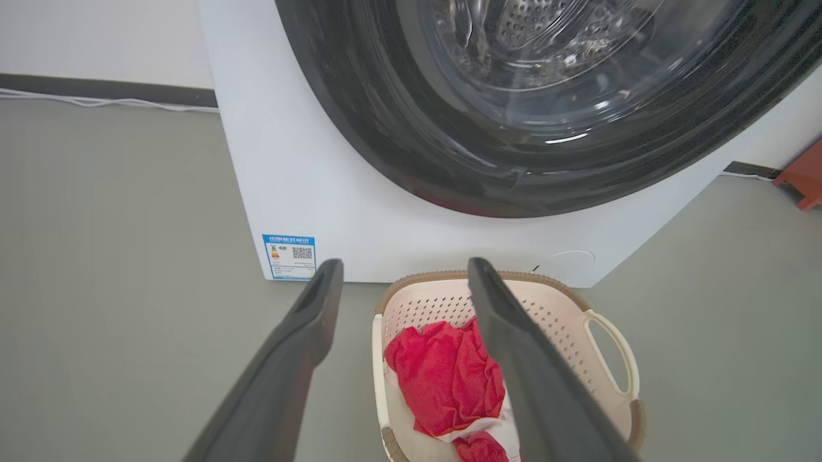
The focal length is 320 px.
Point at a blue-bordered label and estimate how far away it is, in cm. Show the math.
Pixel: (289, 256)
Opposite edges: (268, 257), (315, 257)
Size in the image = 315 - 268 = 47 px
True size ~ 6.8 cm
Distance = focal length * true size / size in the image = 320 * 6.8 / 47 = 46.3 cm
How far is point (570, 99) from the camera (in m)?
0.325
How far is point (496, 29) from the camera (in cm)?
28.1
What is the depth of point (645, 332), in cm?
62.9
